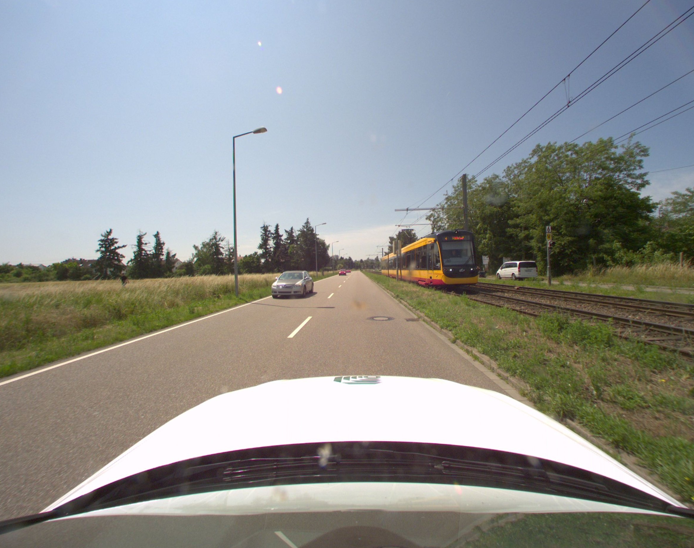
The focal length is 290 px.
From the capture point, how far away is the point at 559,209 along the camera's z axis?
25.2m

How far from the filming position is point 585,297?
12.0 m

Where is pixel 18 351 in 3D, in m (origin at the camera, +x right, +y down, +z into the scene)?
(-6.44, 1.49, 5.80)

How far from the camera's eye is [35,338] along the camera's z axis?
249 inches

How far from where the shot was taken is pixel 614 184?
83.0 feet

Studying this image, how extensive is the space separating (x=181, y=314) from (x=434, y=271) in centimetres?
1282

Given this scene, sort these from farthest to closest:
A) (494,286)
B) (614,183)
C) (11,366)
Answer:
(614,183) → (494,286) → (11,366)

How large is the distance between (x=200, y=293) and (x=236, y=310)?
4119 millimetres

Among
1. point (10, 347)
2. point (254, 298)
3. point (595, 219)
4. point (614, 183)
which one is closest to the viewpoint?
point (10, 347)

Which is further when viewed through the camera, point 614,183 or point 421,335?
point 614,183

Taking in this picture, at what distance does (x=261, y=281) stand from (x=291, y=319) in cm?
1365

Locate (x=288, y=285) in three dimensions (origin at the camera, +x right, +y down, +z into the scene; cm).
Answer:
(-327, 63, 1622)

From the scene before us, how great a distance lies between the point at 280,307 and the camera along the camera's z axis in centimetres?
1225

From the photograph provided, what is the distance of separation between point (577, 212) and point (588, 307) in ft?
63.9

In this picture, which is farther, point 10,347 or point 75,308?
point 75,308

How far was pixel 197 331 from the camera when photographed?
7620 mm

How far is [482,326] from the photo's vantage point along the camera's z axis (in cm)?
614

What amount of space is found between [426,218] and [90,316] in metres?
48.2

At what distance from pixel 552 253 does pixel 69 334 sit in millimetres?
31084

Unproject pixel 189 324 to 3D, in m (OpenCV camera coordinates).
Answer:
(-4.69, 1.48, 8.69)

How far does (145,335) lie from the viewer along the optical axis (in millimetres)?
7251

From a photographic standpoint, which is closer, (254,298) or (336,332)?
(336,332)

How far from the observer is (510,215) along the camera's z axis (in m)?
33.7
